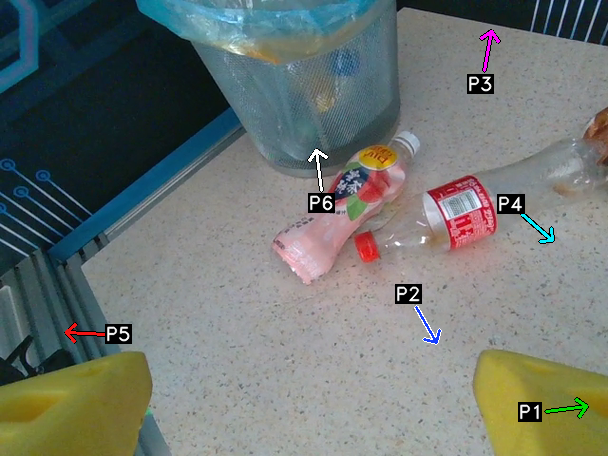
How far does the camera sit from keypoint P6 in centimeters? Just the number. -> 45
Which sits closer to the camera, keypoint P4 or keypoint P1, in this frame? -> keypoint P1
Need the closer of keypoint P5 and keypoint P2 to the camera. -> keypoint P2
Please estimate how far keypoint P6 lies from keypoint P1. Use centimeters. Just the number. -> 41
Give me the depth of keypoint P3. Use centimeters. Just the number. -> 56
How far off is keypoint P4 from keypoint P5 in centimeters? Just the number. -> 57
